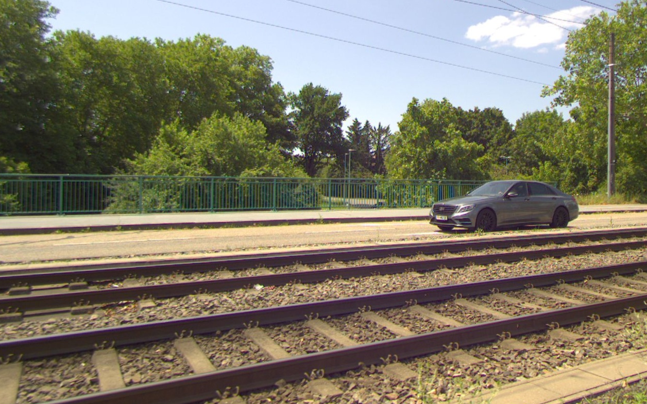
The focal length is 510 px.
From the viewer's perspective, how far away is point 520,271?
707 centimetres

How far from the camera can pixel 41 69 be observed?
149ft

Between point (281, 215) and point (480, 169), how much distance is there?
14296 millimetres

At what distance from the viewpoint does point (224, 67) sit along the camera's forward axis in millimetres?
80957

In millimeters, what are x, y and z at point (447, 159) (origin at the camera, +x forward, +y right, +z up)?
(26028, 6525, 2116)

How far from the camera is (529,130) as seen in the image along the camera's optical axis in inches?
2883

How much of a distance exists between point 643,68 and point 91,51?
53.5m

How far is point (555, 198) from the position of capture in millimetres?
15114

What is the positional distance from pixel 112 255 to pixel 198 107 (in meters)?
67.1

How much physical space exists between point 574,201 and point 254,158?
34.2 meters

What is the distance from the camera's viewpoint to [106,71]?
5639 cm

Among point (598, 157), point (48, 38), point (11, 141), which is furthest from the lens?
point (48, 38)

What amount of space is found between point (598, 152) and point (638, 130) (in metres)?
3.53

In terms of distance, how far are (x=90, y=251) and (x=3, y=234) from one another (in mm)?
5287

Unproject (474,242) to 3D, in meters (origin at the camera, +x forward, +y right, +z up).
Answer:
(10.74, 3.28, -0.84)

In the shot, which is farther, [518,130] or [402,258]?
[518,130]

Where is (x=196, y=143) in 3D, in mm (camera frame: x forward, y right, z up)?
(40902, -9876, 4485)

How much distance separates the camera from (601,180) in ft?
121

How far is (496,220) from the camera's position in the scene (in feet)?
46.7

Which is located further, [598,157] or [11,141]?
[11,141]

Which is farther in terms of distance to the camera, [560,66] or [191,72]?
[191,72]

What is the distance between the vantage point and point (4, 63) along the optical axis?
144 ft

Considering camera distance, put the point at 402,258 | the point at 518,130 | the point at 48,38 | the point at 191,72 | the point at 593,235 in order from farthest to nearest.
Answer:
the point at 518,130 > the point at 191,72 > the point at 48,38 > the point at 593,235 > the point at 402,258
